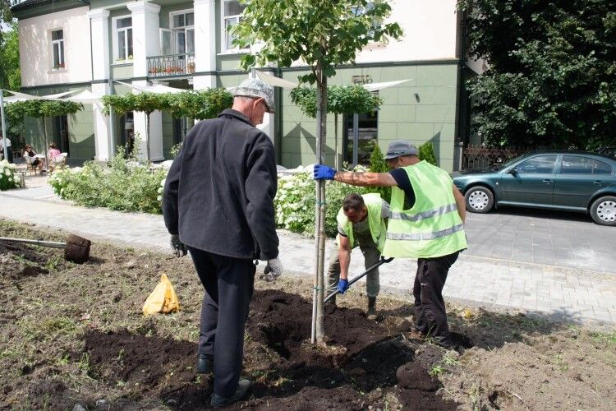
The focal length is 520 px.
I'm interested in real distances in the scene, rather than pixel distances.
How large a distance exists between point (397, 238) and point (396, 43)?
42.6 feet

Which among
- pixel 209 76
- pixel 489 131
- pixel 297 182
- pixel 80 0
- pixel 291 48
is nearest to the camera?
pixel 291 48

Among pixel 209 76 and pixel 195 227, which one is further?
pixel 209 76

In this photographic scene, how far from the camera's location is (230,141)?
121 inches

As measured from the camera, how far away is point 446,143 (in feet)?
51.0

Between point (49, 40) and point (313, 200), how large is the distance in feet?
70.6

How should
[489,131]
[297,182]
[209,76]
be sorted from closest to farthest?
1. [297,182]
2. [489,131]
3. [209,76]

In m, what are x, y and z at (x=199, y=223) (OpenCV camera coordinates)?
(-0.65, 0.11, 3.16)

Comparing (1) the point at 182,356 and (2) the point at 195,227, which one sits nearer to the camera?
(2) the point at 195,227

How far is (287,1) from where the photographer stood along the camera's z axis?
3498 mm

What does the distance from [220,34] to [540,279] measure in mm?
15255

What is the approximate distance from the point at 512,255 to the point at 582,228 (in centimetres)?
334

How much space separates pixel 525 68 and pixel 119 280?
12.7 meters

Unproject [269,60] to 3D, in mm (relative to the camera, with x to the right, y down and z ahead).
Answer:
(-282, -1071, 3861)

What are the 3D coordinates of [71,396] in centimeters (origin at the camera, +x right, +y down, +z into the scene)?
(-147, 119, 325)

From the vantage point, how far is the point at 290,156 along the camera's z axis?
58.7 ft

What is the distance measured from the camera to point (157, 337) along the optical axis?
4203mm

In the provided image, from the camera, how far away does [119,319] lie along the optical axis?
4.63 m

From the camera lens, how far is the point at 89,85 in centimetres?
2312

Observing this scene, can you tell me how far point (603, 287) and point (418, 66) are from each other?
1068 cm

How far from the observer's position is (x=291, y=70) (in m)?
17.4

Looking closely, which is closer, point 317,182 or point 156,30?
point 317,182

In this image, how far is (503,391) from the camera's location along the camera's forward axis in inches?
133
